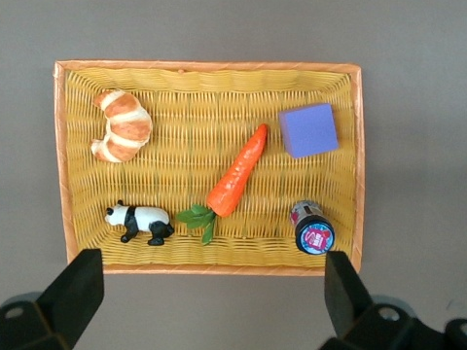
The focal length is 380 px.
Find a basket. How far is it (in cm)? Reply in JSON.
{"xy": [207, 107], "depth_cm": 54.4}
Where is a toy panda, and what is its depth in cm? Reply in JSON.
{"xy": [138, 219], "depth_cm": 52.9}
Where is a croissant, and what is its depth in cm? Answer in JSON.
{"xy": [129, 123], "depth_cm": 49.8}
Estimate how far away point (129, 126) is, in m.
0.498
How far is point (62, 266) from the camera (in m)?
0.567
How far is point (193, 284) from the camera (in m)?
0.573
